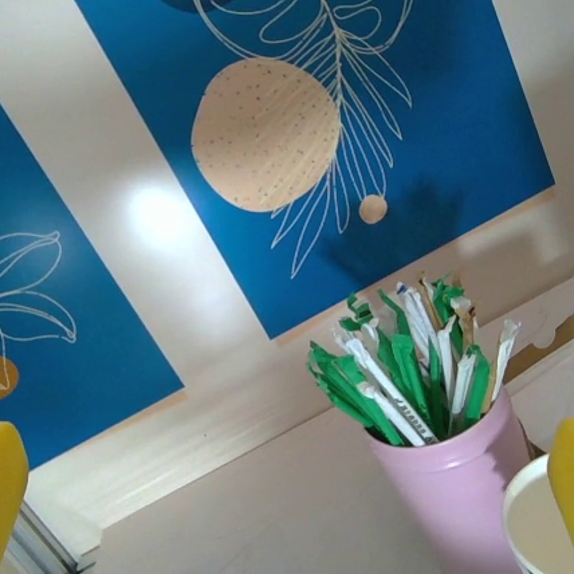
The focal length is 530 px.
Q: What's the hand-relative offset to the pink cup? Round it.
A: right: 12 cm, then down: 22 cm, then forward: 18 cm
